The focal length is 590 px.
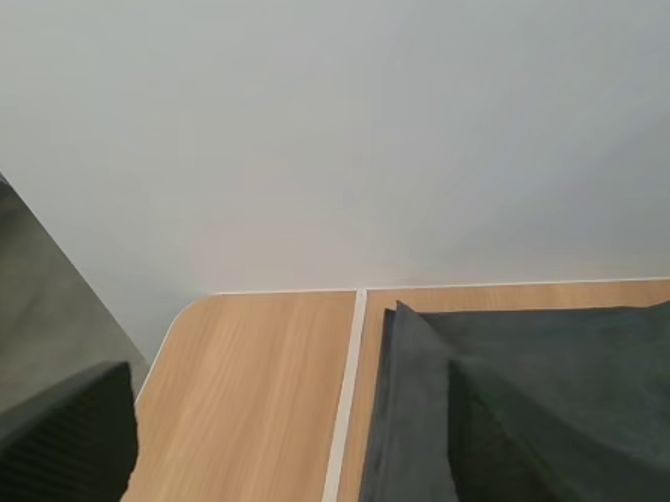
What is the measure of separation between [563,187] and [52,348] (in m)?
1.647

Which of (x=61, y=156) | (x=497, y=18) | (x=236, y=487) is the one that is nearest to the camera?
(x=497, y=18)

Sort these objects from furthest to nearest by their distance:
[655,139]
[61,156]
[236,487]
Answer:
[61,156]
[236,487]
[655,139]

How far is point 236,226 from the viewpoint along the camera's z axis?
0.607 m

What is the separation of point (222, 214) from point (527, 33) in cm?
33.5

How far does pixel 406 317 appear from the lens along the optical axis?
598 mm

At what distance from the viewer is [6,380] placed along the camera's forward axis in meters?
1.688

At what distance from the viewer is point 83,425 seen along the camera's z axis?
102mm

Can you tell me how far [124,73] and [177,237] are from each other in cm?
19.4

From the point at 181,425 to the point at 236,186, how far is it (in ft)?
0.771

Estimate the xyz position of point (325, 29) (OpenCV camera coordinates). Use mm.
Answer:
(-7, -168, 439)

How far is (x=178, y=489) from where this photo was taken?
0.518 m

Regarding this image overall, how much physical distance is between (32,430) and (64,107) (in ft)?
1.683

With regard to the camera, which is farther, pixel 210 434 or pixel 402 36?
pixel 210 434

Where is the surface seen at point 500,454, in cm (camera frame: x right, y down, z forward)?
(2.4, 3.0, 8.6)

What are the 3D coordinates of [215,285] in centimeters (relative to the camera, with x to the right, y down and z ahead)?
(-13.8, 4.0, 68.1)

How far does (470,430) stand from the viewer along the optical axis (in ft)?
0.334

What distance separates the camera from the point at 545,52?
1.390 ft

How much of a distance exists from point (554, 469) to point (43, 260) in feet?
7.475

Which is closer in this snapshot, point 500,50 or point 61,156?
point 500,50

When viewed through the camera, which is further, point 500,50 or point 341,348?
point 341,348

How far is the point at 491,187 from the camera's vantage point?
20.50 inches

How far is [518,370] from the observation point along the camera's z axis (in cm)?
52.5
